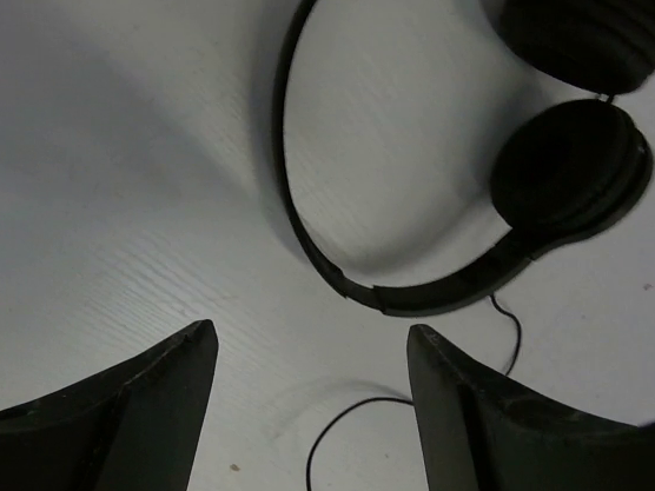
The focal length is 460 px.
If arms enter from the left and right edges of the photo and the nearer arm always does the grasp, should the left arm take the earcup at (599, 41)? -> no
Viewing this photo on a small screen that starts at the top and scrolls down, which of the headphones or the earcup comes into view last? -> the headphones
